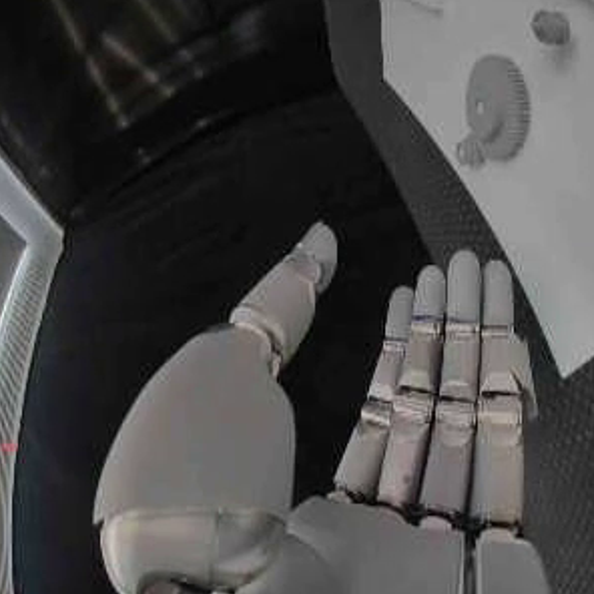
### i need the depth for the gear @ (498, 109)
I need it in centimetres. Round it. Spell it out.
Thirteen centimetres.

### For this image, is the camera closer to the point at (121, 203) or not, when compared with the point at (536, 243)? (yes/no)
No.

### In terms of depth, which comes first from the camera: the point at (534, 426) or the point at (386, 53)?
The point at (534, 426).

